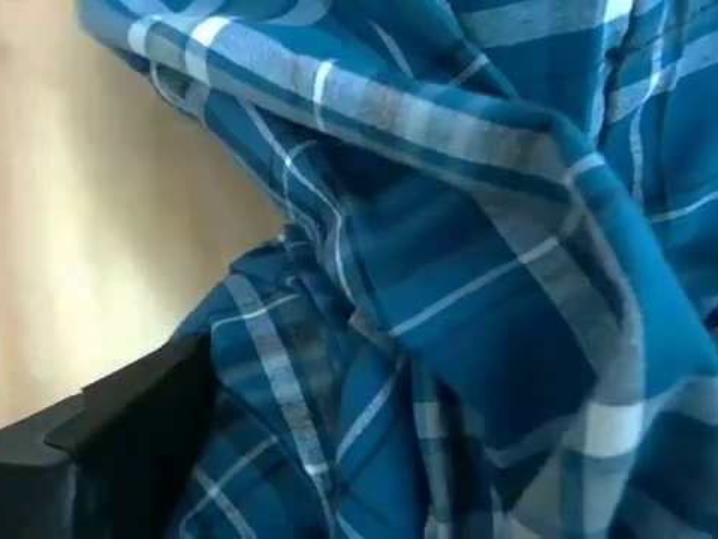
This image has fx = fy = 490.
> Could you tell me how far apart the bunched folds seen at (332, 376) and the shirt seen at (467, 301) really are?
Roughly 3.1 cm in a straight line.
> If I'm looking through this camera, how far away is the bunched folds seen at (332, 376)?
Somewhere near 9.2 cm.
> Next, the distance between the point at (253, 431) and the point at (428, 235).
That's roughly 5.0 cm.
